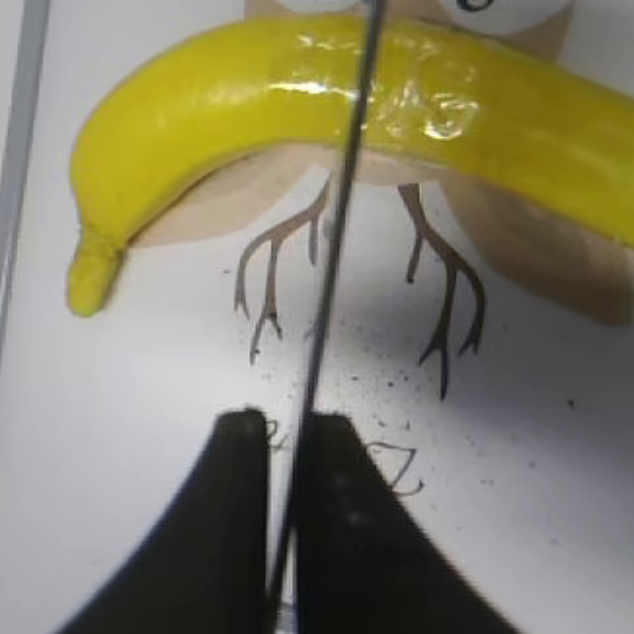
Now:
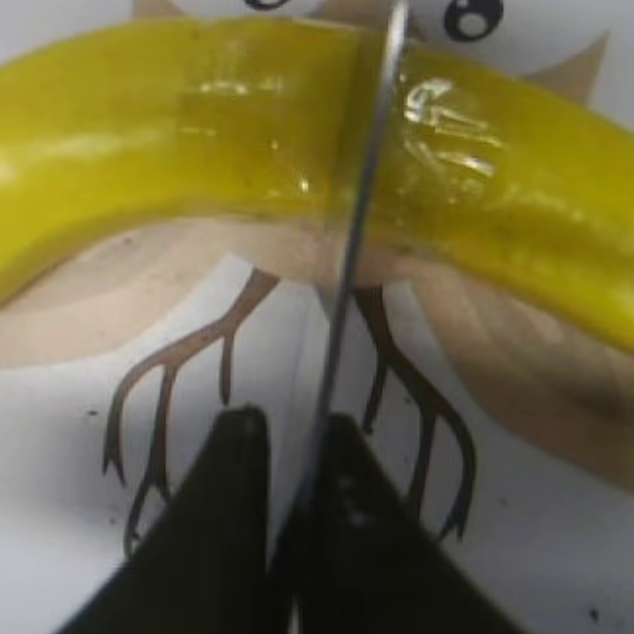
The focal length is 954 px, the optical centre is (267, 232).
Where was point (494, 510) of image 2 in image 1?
[499, 333]
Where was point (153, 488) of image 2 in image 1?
[267, 321]
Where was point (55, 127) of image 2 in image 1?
[195, 91]
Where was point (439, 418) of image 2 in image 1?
[459, 271]
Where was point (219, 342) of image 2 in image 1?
[308, 224]
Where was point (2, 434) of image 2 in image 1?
[174, 285]
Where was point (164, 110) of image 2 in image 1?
[260, 77]
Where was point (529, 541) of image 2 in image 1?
[524, 354]
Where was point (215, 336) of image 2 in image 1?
[305, 220]
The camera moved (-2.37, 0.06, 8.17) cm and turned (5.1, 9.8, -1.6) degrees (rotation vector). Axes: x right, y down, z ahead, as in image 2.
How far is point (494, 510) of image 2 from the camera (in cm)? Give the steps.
Same point in image 1: (499, 333)
Lens distortion: small
With the camera's turn undone = (499, 333) rotated by (-5.1, -9.8, 1.6) degrees = (329, 420)
Shift in x = 329 - 494 = -165 px
Pixels from centre = 329 - 267 = 62 px
Depth = (focal length * move right - pixels from centre * move ahead) / shift = (954 * (-2.37) - 62 * 8.17) / (-165) = (-2260.98 - 506.54) / (-165) = -2767.52 / (-165) = 16.8 cm
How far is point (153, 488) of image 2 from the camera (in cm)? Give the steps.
Same point in image 1: (267, 321)
Lens distortion: small
With the camera's turn undone = (267, 321) rotated by (-5.1, -9.8, 1.6) degrees = (97, 407)
Shift in y = 407 - 488 = -81 px
Pixels from centre = 407 - 232 = 175 px
Depth = (focal length * move down - pixels from centre * move ahead) / shift = (954 * 0.06 - 175 * 8.17) / (-81) = (57.24 - 1429.75) / (-81) = -1372.51 / (-81) = 16.9 cm
